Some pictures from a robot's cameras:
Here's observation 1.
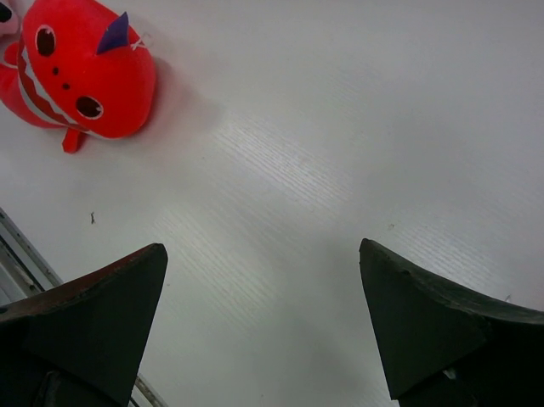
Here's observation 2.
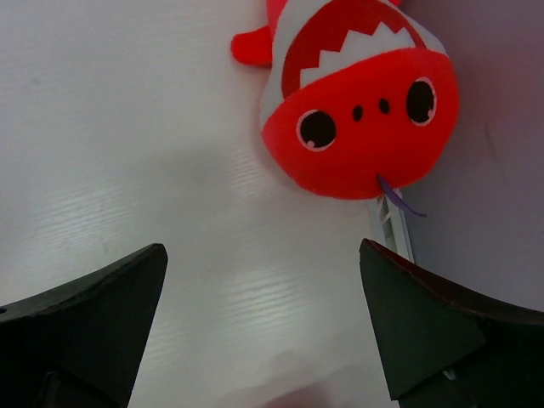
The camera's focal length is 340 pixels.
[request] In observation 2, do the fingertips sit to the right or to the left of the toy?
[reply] left
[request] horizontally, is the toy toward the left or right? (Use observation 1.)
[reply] left
